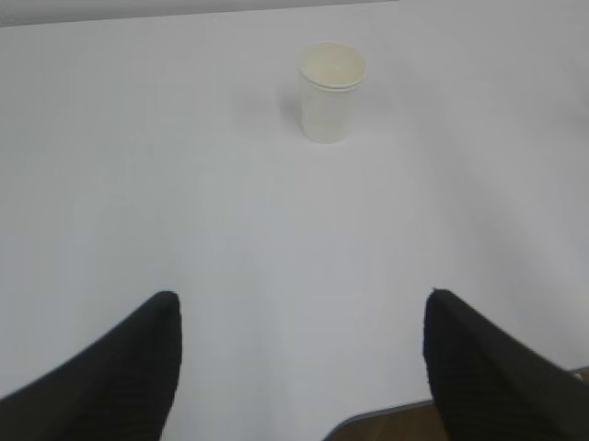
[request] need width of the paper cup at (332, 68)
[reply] That'd be about 5.2 centimeters.
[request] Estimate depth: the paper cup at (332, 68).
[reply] Roughly 46.9 centimeters.
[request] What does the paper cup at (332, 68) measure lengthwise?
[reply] My estimate is 10.2 centimeters.
